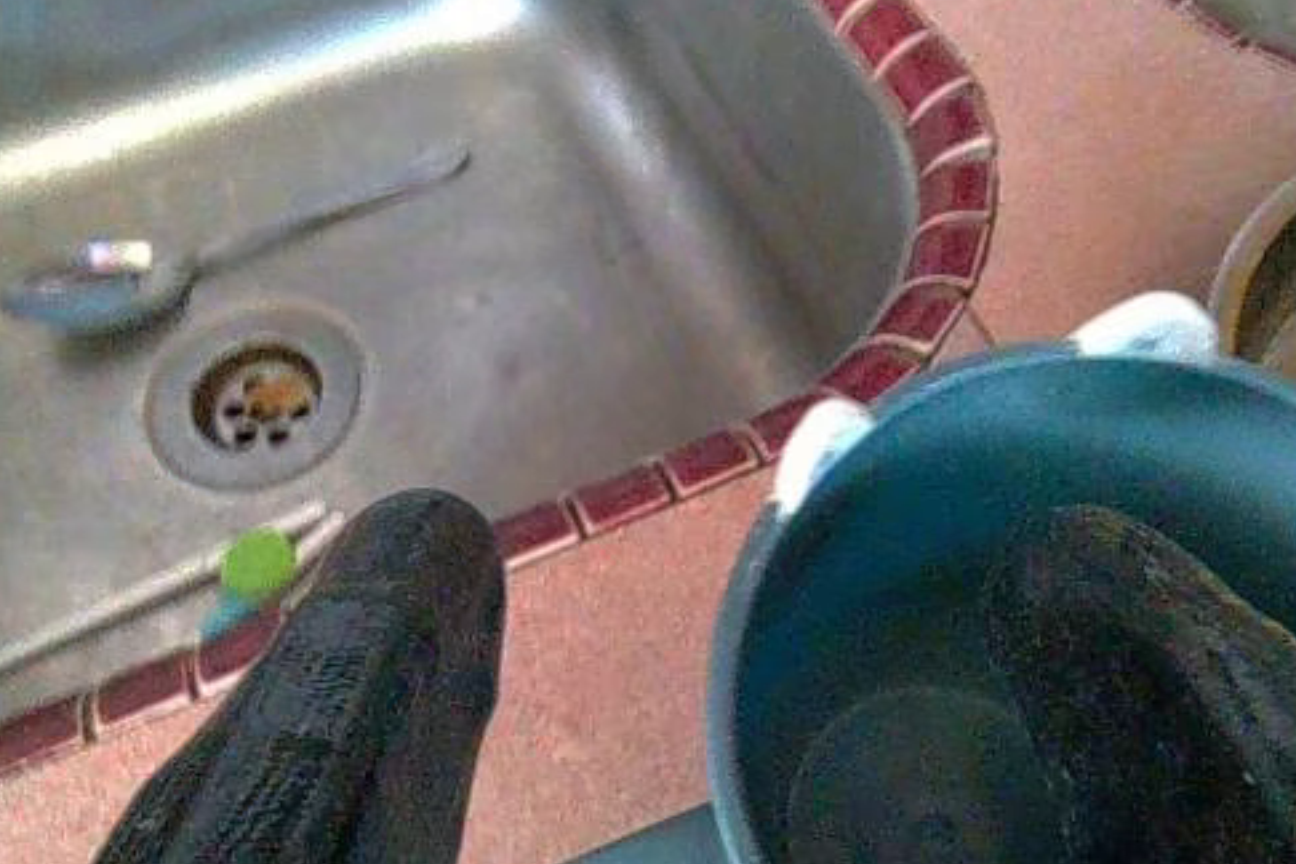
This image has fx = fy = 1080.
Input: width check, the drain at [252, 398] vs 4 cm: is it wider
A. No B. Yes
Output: B
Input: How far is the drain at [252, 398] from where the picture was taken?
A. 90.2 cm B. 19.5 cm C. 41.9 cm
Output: C
